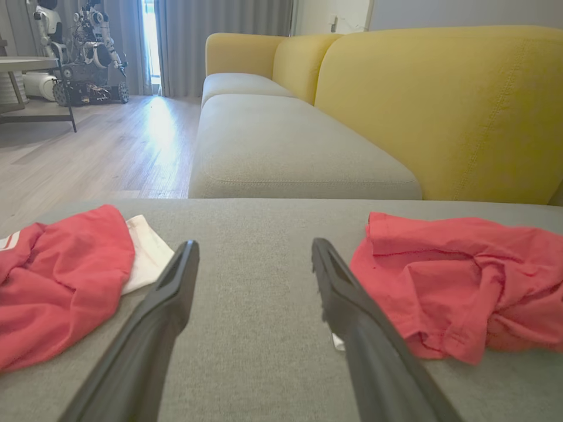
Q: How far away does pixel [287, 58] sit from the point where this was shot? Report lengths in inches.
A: 86.4 inches
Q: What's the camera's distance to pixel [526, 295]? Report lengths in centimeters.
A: 22.5 centimeters
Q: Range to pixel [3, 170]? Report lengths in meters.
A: 1.253 meters
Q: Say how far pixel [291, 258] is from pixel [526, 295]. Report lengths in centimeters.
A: 20.0 centimeters
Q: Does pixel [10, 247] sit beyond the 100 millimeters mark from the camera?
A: Yes
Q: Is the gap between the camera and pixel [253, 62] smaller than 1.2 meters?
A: No
